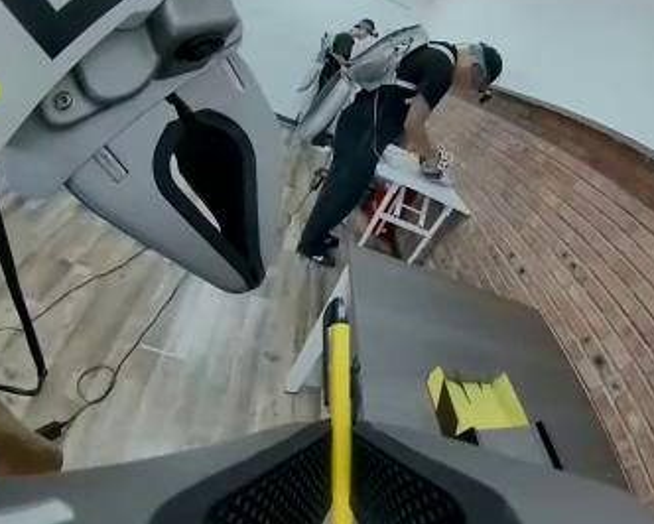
Input: Find which of the surface at (398,160) and the surface at (243,337) lies farther from the camera.
Output: The surface at (398,160)
Input: If you measured straight from the surface at (469,95) to the surface at (459,410) with a ruler, what would you get? A rough figure will do.
Output: 8 ft
Input: is the surface at (469,95) further away than 4 ft from cam
Output: Yes
Input: what depth is the surface at (564,140) at
A rough figure will do.
Output: 3 ft
Input: In three-dimensional space, how far apart are the surface at (243,337) and the surface at (89,249)? A rough figure will do.
Output: 3 ft
Input: Find out if the surface at (501,131) is farther than 3.9 ft from the camera
Output: Yes
